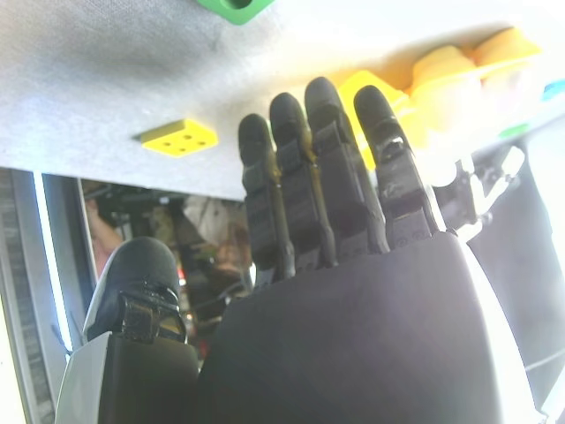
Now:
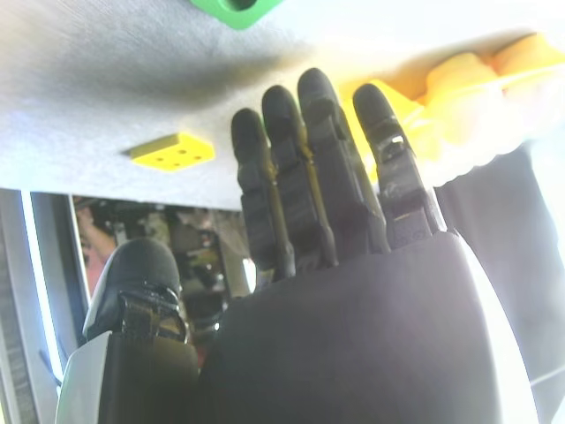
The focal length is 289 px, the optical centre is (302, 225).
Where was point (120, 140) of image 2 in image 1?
[132, 125]
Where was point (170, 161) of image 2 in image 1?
[177, 146]
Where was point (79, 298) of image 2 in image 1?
[88, 281]
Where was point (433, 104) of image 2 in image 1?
[416, 93]
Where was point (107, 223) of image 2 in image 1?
[113, 214]
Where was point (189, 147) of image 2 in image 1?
[194, 133]
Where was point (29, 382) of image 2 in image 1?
[42, 358]
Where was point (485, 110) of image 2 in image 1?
[463, 99]
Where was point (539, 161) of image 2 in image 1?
[534, 154]
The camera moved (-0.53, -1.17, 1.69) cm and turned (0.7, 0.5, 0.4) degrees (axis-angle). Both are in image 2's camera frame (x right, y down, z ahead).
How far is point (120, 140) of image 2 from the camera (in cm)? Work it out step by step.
In image 1: (132, 125)
Lens distortion: small
With the camera's turn undone = (132, 125) rotated by (-0.7, -0.5, -0.4) degrees = (129, 130)
Parallax in y = 130 - 140 = -10 px
Pixels from centre = 130 - 225 = -95 px
Depth = (focal length × move down - pixels from centre × move ahead) / parallax = (289 × (-1.17) - (-95) × 1.69) / (-10) = (-338.13 - (-160.55)) / (-10) = -177.58 / (-10) = 17.8 cm
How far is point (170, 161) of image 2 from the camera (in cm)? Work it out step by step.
In image 1: (177, 146)
Lens distortion: small
With the camera's turn undone = (177, 146) rotated by (-0.7, -0.5, -0.4) degrees = (174, 150)
Parallax in y = 150 - 161 = -11 px
Pixels from centre = 150 - 225 = -75 px
Depth = (focal length × move down - pixels from centre × move ahead) / parallax = (289 × (-1.17) - (-75) × 1.69) / (-11) = (-338.13 - (-126.75)) / (-11) = -211.38 / (-11) = 19.2 cm
